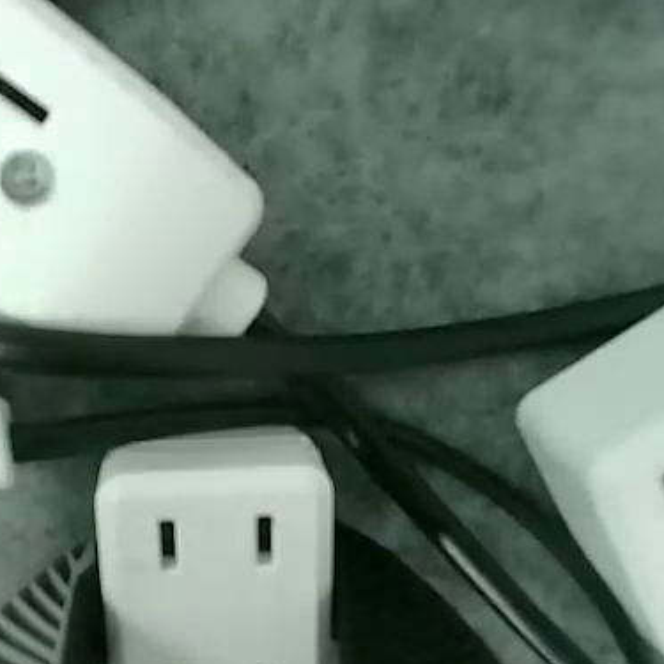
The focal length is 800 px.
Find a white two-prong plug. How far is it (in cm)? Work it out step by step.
Position in the image: (215, 525)
Edges: (109, 627), (328, 614)
Span in pixels = sqrt((328 - 109)^2 + (627 - 614)^2) = 219 px
Actual span ≈ 2.8 cm
Distance = focal length * actual span / span in pixels = 800 * 2.8 / 219 = 10.2 cm
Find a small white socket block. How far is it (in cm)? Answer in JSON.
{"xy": [659, 440], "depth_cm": 9.8}
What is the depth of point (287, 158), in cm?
10.4
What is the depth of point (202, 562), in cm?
10.0
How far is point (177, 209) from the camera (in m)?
0.084
